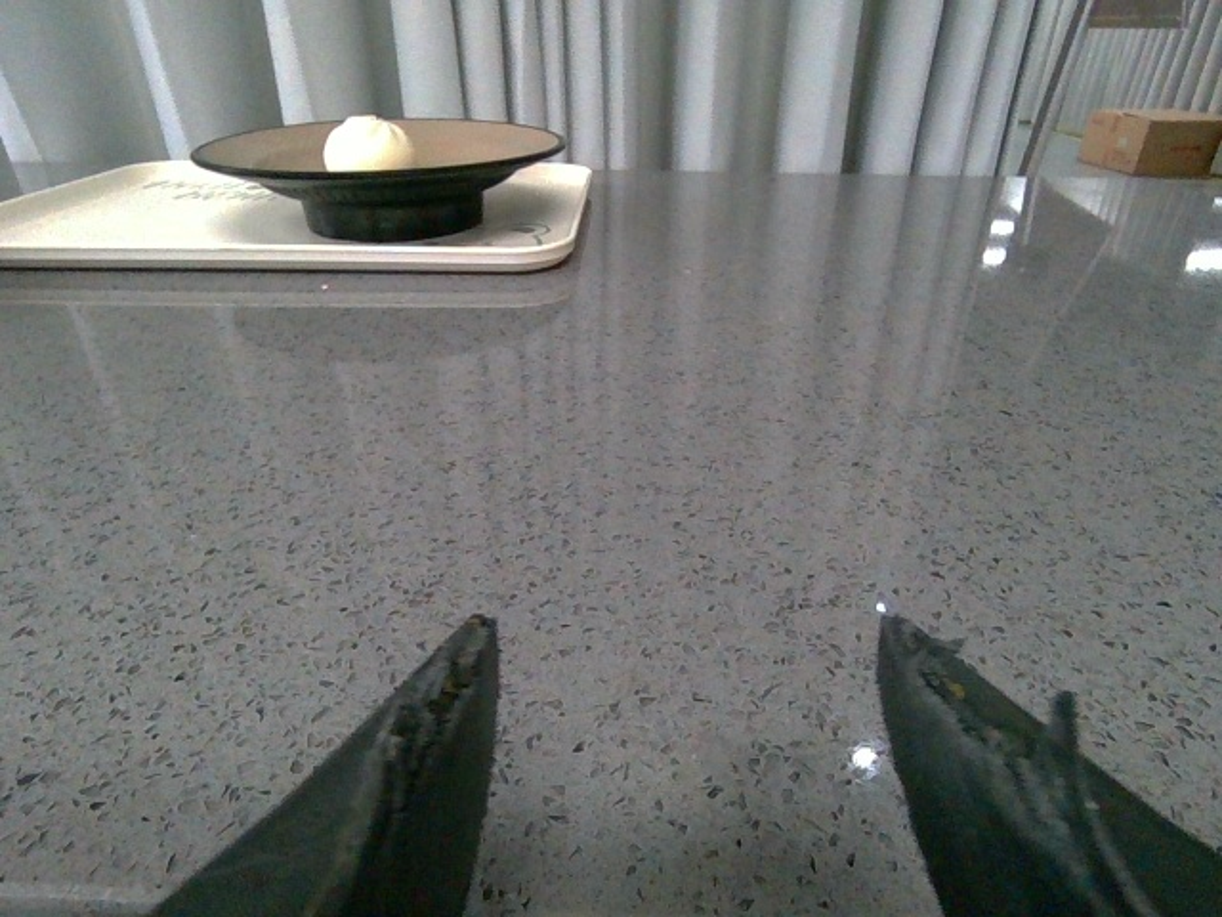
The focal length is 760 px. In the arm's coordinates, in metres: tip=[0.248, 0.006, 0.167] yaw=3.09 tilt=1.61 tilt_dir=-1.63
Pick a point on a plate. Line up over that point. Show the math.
Plate: at (430, 199)
Going straight down, the gripper lands at: (669, 860)
Offset right in the image ≈ -0.111 m
Offset up in the image ≈ 0.375 m
Image right, in the arm's axes = (cos(yaw), sin(yaw)) = (cos(3.09), sin(3.09)) = (-0.999, 0.052)
Image up, in the arm's axes = (-sin(yaw), cos(yaw)) = (-0.052, -0.999)
Move = offset right × image right + offset up × image up = -0.111 × (-0.999, 0.052) + 0.375 × (-0.052, -0.999) = (0.091, -0.380) m
Target = tip + move = (0.248, 0.006) + (0.091, -0.380) = (0.339, -0.374) m
Distance to move = √(0.091² + (-0.380)²) = 0.391 m
Lined up before moving (within 0.02 m)? 0.391 ≥ 0.02, so no
